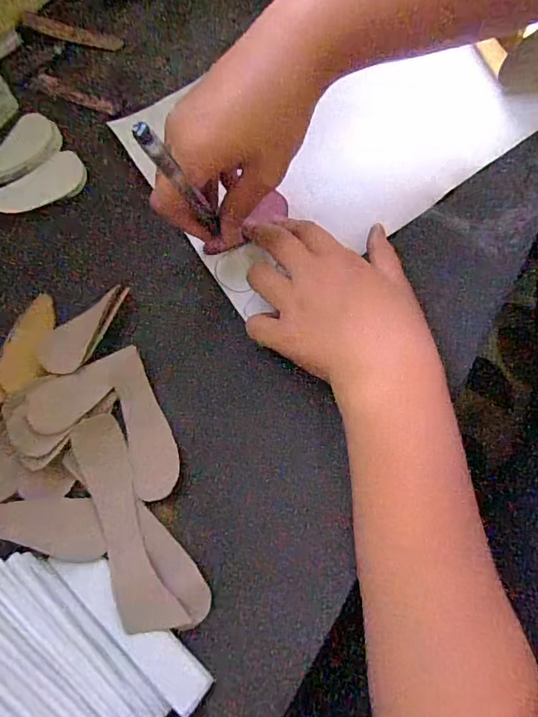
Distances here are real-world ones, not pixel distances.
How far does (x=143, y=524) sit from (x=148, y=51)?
0.381 m

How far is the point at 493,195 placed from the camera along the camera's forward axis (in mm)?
345

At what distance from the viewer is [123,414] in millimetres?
292

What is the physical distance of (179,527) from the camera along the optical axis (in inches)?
10.73

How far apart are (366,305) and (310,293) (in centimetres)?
3.3

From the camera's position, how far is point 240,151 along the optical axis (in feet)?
0.851

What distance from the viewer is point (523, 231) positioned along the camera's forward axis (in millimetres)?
331

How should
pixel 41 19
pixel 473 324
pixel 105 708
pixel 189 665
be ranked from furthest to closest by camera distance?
1. pixel 41 19
2. pixel 473 324
3. pixel 189 665
4. pixel 105 708

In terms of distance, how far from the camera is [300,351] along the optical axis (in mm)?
276

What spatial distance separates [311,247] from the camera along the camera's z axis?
29.5 centimetres

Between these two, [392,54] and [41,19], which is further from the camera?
[41,19]

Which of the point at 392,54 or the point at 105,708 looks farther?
the point at 392,54

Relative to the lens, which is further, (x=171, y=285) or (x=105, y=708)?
(x=171, y=285)

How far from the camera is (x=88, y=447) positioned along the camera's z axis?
285 mm

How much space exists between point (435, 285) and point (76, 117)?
0.995ft

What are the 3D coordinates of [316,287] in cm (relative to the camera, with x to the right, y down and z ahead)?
(2.8, -4.2, 28.0)

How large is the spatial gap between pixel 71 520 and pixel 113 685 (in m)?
0.085

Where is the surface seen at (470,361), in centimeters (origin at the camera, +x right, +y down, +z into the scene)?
(14.2, 0.1, 34.5)

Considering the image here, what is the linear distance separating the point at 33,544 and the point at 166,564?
72 millimetres

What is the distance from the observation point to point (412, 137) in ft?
1.195

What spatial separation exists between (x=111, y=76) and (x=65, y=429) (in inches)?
11.64

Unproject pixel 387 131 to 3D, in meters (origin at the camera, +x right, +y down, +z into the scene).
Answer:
(0.090, -0.173, 0.362)

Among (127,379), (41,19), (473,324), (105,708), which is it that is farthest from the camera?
(41,19)
